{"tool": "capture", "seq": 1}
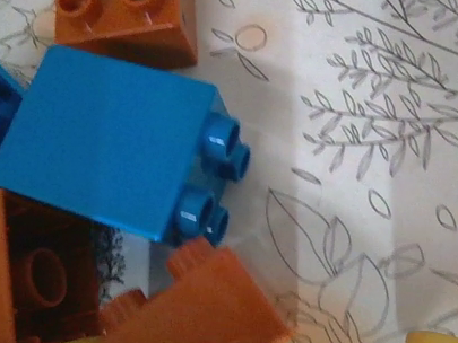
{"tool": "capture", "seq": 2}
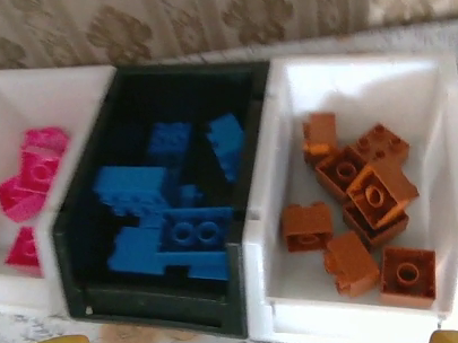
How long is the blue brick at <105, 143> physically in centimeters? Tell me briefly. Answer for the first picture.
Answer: It measures roughly 4.9 cm.
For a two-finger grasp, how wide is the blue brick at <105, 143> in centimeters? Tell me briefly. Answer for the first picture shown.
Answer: It's about 3.2 cm across.
